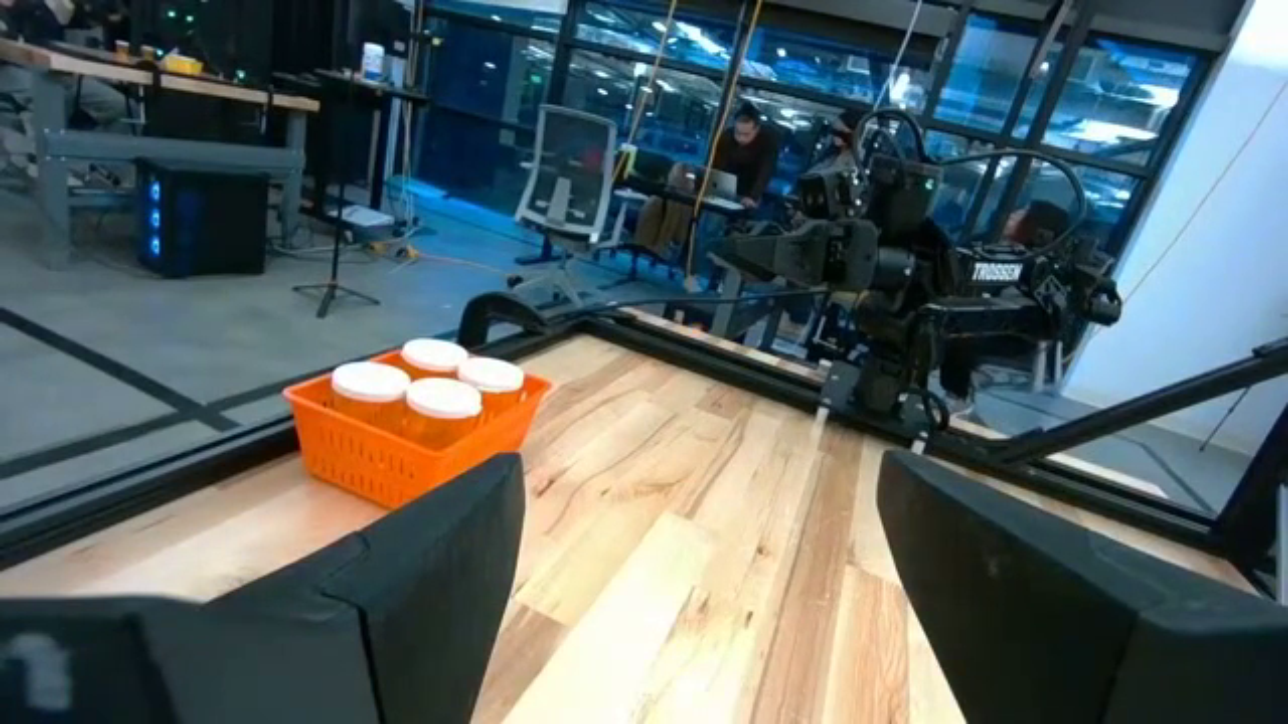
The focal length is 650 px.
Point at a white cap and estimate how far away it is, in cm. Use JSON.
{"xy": [365, 381], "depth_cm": 39.7}
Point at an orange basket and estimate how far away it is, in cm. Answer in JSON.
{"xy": [359, 455], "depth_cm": 38.5}
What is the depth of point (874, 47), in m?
3.54
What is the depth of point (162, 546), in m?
0.32
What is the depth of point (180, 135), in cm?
285.3
